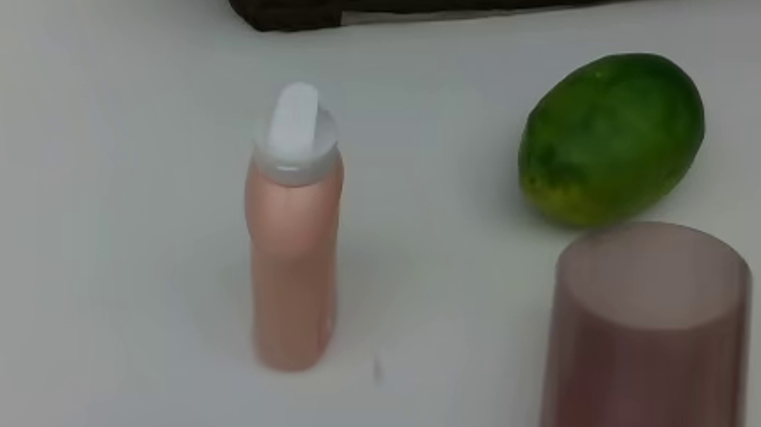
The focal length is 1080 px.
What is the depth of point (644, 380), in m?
0.337
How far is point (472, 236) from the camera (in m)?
0.449
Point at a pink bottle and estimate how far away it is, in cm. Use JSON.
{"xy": [293, 243], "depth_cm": 34.7}
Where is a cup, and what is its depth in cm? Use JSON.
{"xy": [641, 385], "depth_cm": 33.6}
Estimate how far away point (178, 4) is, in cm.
54.8
